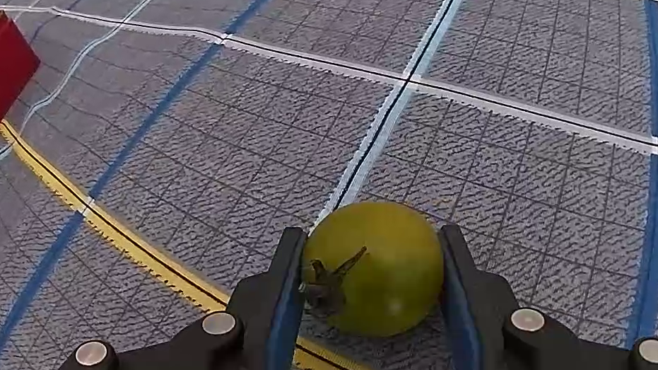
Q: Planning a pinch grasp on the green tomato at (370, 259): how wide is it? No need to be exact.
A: 33 mm
